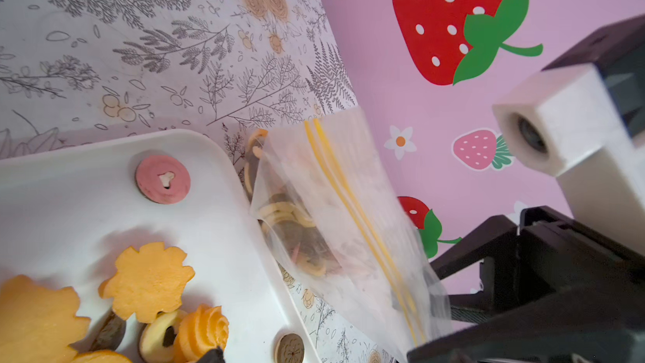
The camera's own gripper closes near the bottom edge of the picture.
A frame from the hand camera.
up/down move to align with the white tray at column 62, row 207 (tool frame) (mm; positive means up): 29
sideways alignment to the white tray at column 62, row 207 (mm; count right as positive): -143
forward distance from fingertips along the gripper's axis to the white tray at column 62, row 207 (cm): 5.9
